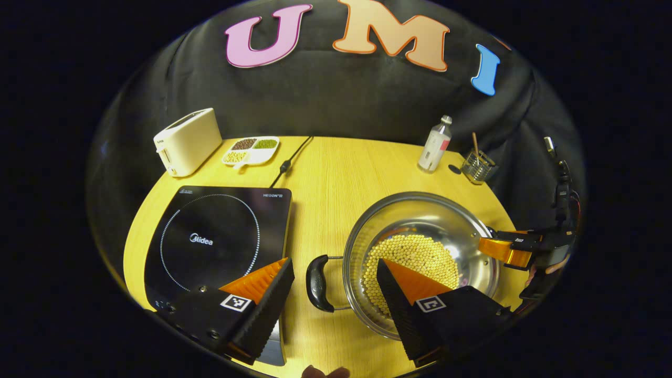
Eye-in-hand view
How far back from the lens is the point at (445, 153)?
560 millimeters

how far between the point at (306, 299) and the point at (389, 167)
391 millimeters

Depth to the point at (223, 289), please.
72 millimeters

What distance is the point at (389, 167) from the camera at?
430 millimeters

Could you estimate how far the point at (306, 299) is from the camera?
184 millimeters

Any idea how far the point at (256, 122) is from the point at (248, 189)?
346 millimeters

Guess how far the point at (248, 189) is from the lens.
263 millimeters

